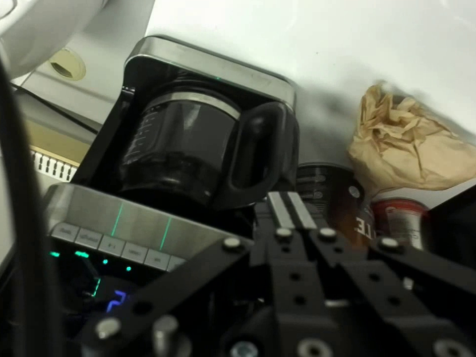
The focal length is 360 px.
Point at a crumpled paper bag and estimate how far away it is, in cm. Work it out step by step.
Position in the image: (415, 144)
Endpoints: (389, 190), (439, 121)
Apparent span = sqrt((439 - 389)^2 + (190 - 121)^2) = 85 px
Actual span: about 9.6 cm
Depth = focal length * actual span / apparent span = 360 * 9.6 / 85 = 40.7 cm
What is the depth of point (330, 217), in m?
0.452
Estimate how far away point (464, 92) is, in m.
0.400
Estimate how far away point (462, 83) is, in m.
0.393
